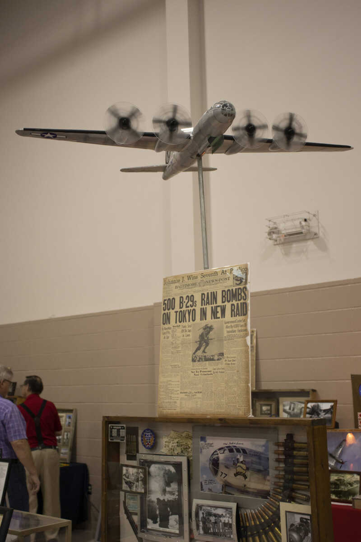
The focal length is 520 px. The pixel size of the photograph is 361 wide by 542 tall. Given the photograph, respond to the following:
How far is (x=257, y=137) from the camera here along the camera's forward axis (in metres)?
2.79

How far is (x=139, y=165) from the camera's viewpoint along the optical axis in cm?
634

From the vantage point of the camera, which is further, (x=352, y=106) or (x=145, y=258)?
(x=145, y=258)

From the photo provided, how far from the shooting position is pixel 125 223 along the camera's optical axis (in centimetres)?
617

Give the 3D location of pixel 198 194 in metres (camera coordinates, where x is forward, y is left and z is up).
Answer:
(5.50, -0.19, 0.81)

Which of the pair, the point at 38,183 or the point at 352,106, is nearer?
the point at 352,106

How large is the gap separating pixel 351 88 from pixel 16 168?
4.94m

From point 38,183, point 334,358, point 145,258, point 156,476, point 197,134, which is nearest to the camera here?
point 156,476

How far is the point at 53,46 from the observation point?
745cm

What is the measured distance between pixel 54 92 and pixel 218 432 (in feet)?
21.1

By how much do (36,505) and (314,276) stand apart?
3334 mm

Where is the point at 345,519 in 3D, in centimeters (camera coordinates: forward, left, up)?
(262, -83, -125)

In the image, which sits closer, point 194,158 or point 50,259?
point 194,158

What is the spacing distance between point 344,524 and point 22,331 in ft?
17.2

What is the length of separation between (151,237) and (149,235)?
0.13 ft

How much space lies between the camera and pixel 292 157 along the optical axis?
488 cm

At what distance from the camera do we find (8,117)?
26.0 ft

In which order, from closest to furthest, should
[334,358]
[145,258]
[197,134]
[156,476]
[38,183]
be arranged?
[156,476]
[197,134]
[334,358]
[145,258]
[38,183]

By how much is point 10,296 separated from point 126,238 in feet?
7.44

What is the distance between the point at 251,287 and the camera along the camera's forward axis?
16.0ft

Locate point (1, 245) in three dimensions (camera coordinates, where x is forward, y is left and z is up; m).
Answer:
(7.63, 2.63, 0.37)

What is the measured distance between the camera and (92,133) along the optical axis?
9.02 ft

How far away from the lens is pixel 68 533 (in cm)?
212
